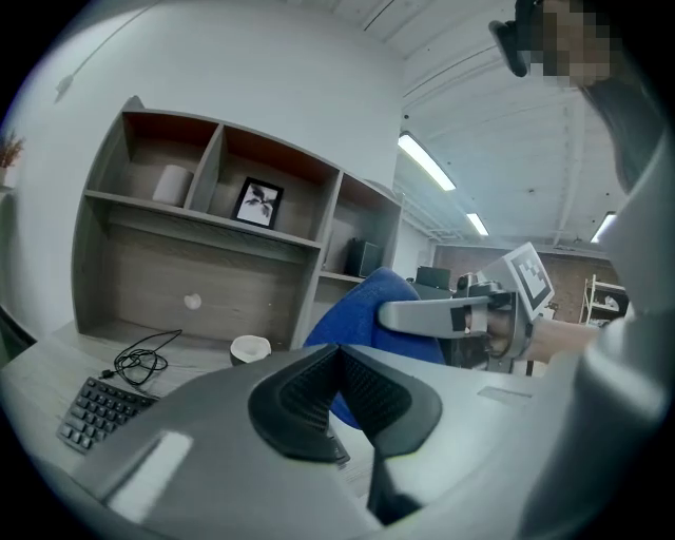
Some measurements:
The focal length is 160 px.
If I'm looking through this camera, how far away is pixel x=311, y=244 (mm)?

Pixel x=311, y=244 sits about 376 millimeters away.

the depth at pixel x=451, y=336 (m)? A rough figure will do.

Depth: 0.11 meters.

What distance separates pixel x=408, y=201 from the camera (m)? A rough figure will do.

Roughly 3.76 meters.

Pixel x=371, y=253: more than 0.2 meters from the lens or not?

yes

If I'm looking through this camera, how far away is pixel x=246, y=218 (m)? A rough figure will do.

I'd say 0.37 meters.

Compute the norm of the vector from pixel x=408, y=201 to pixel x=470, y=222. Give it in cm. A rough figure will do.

It comes to 195 centimeters.

